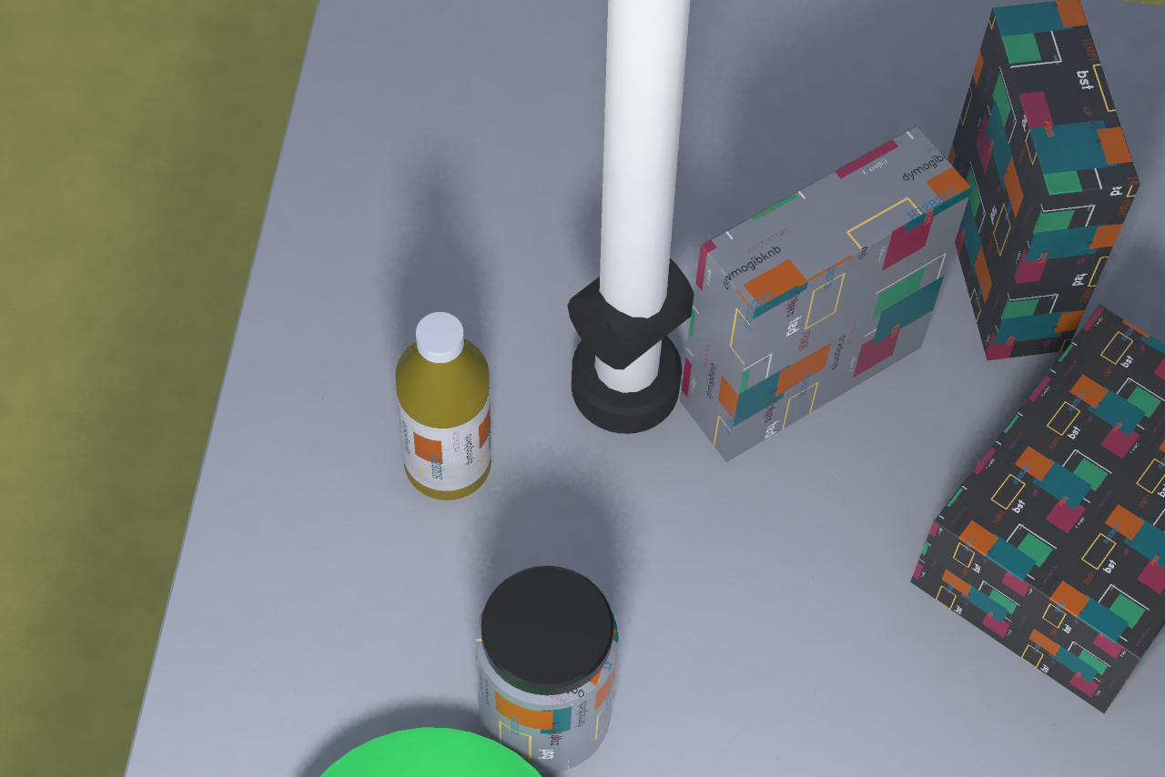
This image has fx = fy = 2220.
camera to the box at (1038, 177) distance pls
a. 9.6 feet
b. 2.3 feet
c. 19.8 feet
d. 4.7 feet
d. 4.7 feet
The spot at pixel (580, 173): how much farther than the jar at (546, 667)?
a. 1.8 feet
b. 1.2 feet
b. 1.2 feet
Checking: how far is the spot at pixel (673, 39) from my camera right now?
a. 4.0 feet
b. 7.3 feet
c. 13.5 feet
a. 4.0 feet
